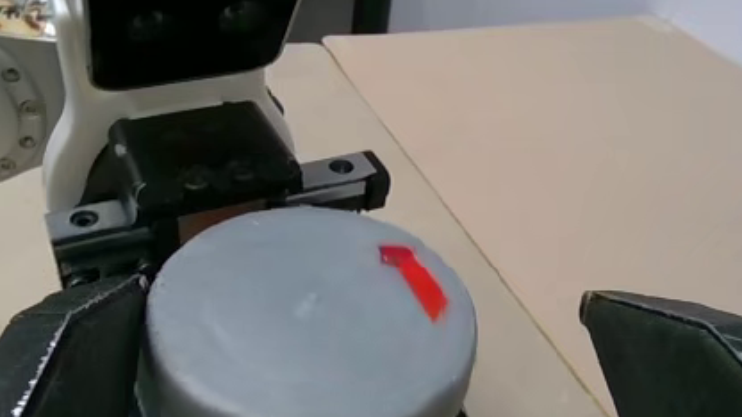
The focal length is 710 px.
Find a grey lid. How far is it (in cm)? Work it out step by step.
Position in the image: (302, 362)
Opposite edges: (148, 342), (475, 342)
Apparent size = 475 - 148 = 327 px
Actual size: about 4.4 cm
Depth = focal length * actual size / apparent size = 710 * 4.4 / 327 = 9.6 cm
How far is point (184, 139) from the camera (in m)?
0.148
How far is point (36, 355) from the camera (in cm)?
6.9
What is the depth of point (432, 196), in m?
0.467
